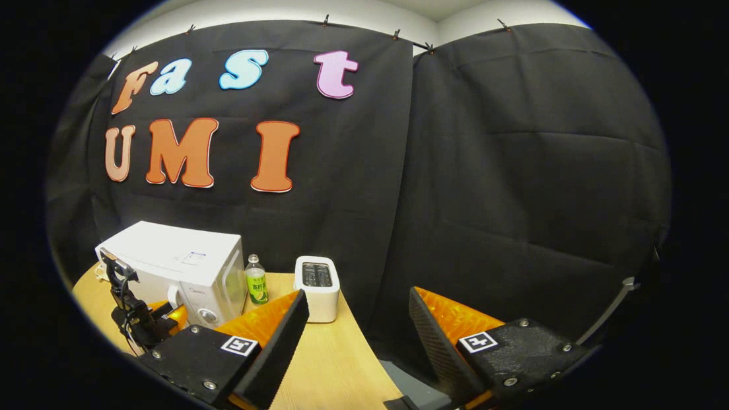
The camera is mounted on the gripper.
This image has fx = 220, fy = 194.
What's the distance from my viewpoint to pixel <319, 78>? 0.695 m
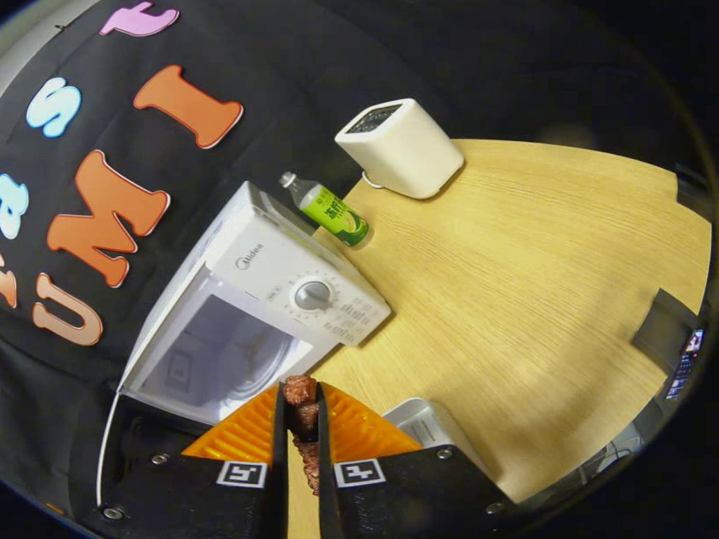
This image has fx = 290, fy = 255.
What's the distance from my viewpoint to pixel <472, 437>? 0.215 m
